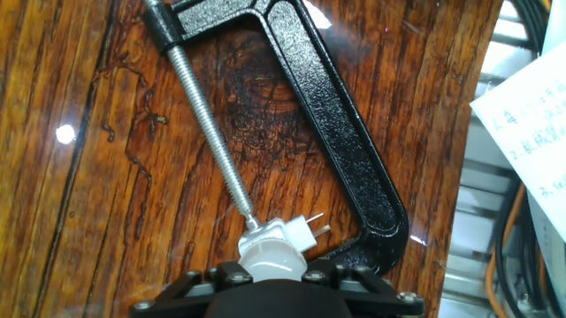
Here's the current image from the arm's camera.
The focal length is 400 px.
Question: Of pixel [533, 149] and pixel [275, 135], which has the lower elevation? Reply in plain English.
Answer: Pixel [275, 135] is lower.

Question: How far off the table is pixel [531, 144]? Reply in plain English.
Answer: It's 8.1 cm up.

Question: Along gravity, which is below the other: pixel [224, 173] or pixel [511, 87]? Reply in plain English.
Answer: It's pixel [224, 173].

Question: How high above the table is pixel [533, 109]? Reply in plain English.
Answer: It's 8.2 cm up.

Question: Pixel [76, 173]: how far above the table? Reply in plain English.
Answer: Its height is 0.0 cm.

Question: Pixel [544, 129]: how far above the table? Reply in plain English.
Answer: Its height is 8.2 cm.

